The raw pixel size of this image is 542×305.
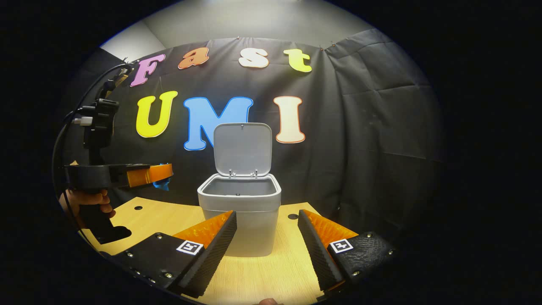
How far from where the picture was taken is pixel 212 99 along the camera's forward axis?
596 mm

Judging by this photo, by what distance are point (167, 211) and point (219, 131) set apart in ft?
1.82

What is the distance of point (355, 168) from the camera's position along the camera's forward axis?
67.4 cm

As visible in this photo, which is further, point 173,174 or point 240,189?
point 173,174

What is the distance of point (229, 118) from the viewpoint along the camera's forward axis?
62.6 centimetres

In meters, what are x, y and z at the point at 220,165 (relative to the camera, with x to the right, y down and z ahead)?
(-0.163, 0.037, 0.442)

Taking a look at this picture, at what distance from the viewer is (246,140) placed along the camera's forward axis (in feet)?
1.41

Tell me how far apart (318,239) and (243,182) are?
39.5 centimetres

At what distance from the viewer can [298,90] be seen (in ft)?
2.25

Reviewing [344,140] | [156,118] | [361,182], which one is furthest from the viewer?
[344,140]

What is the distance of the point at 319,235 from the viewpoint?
8.6cm

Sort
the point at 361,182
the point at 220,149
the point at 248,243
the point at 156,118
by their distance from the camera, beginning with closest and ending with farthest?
1. the point at 248,243
2. the point at 220,149
3. the point at 156,118
4. the point at 361,182

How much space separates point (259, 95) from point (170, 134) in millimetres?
528

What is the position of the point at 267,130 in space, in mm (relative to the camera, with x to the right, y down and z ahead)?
(-3, -93, 431)

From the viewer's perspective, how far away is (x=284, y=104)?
0.68 metres

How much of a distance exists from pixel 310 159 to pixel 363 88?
616 mm

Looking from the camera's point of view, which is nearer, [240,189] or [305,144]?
[240,189]

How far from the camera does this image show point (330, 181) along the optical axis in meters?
0.77

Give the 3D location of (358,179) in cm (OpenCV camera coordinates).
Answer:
(53.3, 15.9, 65.4)

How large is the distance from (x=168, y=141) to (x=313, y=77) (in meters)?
0.96

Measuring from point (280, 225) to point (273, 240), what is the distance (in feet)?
0.74

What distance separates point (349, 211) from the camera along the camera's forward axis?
68.3 cm

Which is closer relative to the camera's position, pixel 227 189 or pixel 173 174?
pixel 227 189
